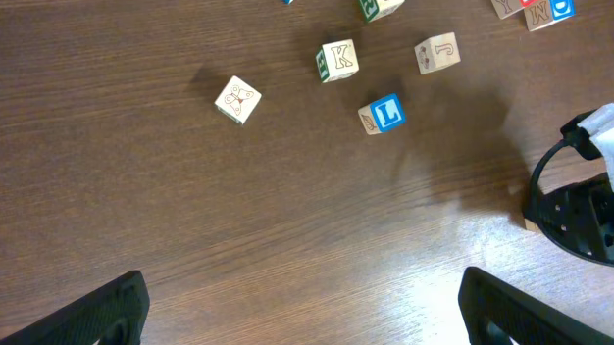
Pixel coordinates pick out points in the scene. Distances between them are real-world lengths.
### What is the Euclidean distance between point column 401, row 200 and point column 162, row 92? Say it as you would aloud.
twenty-seven centimetres

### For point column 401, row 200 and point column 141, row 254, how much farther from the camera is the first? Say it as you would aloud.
six centimetres

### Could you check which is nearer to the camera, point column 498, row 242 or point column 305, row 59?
point column 305, row 59

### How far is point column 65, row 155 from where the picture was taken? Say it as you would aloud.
twenty-eight centimetres

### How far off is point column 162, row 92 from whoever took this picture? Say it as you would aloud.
thirty centimetres

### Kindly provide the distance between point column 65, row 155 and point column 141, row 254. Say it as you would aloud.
eleven centimetres

